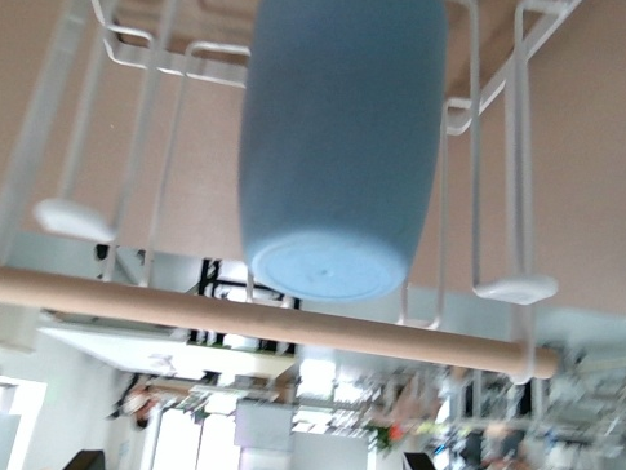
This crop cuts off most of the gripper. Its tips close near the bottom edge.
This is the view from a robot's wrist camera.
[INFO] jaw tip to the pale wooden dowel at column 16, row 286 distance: 10.9 centimeters
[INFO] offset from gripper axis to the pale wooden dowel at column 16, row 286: left: 9.1 centimeters, up: 5.5 centimeters
